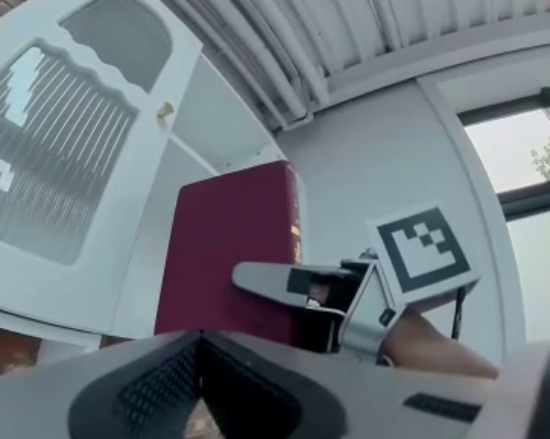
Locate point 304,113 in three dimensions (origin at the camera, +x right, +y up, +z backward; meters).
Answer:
(0.206, 0.655, -1.398)

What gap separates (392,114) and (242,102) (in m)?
1.176

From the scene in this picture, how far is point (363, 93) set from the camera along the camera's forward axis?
1.488 metres

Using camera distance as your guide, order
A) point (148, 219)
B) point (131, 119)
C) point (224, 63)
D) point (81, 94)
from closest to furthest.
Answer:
1. point (81, 94)
2. point (131, 119)
3. point (148, 219)
4. point (224, 63)

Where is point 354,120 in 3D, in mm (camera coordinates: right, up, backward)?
(552, 643, -1507)

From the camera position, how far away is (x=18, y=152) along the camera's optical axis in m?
0.132

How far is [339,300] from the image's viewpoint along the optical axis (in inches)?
6.70

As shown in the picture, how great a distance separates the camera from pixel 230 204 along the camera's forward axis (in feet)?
0.838

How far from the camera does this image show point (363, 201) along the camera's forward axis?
4.167ft

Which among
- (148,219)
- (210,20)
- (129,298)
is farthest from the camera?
(210,20)

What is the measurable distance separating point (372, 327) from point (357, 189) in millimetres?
1263

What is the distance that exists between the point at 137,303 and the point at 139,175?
361 millimetres

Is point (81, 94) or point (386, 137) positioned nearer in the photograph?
point (81, 94)

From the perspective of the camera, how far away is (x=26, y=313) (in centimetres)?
11.8

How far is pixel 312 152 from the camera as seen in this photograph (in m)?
1.556

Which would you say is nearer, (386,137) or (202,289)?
(202,289)

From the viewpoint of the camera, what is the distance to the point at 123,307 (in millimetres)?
426

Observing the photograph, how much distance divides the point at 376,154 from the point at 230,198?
1.318 meters

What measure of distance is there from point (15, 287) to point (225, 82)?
658 mm

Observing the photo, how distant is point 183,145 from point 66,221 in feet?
0.829

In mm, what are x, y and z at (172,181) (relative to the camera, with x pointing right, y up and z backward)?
(-219, 85, -459)

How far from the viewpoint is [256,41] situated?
983 mm
